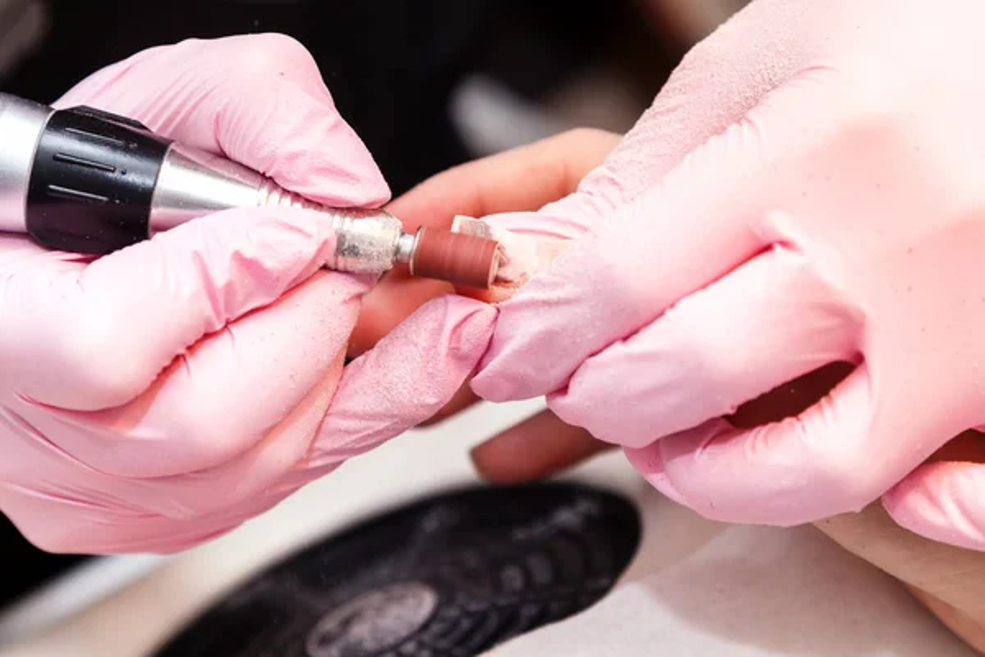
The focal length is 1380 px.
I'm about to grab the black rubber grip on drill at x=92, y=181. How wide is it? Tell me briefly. Close to 2.3 cm.
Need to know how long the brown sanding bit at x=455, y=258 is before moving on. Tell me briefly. I'd put the brown sanding bit at x=455, y=258 at 1.4 cm.
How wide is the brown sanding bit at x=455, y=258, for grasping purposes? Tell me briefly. I'd estimate 0.8 cm.
